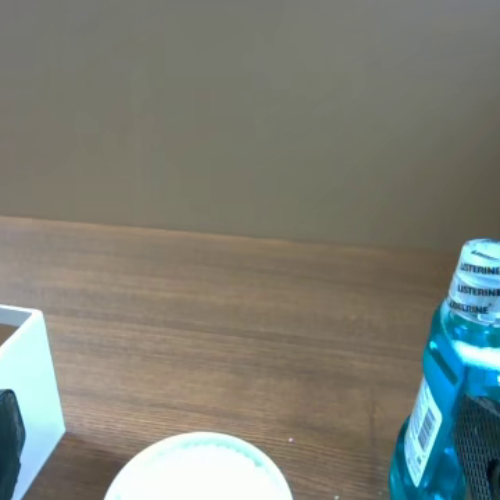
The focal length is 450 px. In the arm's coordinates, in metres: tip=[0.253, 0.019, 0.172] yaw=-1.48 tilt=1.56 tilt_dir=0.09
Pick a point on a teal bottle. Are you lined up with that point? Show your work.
Teal bottle: at (468, 360)
Spot straight below the gripper: below the picture
Offset right in the picture ≈ 0.099 m
Offset up in the picture ≈ 0.088 m
Picture right, in the arm's axes = (cos(yaw), sin(yaw)) = (cos(-1.48), sin(-1.48)) = (0.091, -0.996)
Picture up, in the arm's axes = (-sin(yaw), cos(yaw)) = (0.996, 0.091)
Move = offset right × picture right + offset up × picture up = 0.099 × (0.091, -0.996) + 0.088 × (0.996, 0.091) = (0.097, -0.091) m
Target = tip + move = (0.253, 0.019) + (0.097, -0.091) = (0.350, -0.072) m
Length of the move = √(0.097² + (-0.091)²) = 0.133 m
Lined up (within 0.02 m)? 0.133 ≥ 0.02, so no
